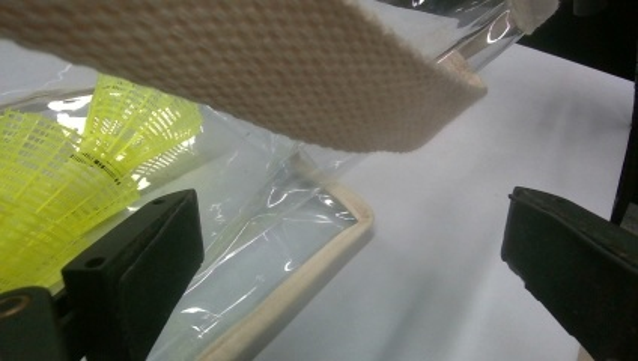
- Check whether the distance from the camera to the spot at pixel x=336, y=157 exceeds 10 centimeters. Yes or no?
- Yes.
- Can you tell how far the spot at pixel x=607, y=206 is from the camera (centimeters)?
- About 24 centimeters.
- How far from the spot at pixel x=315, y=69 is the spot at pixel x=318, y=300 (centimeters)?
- About 13 centimeters.
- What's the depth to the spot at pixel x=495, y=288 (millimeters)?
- About 176 millimeters.
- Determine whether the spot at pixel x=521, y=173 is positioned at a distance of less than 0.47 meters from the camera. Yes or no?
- Yes.
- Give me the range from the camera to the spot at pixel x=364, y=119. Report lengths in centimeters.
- About 6 centimeters.
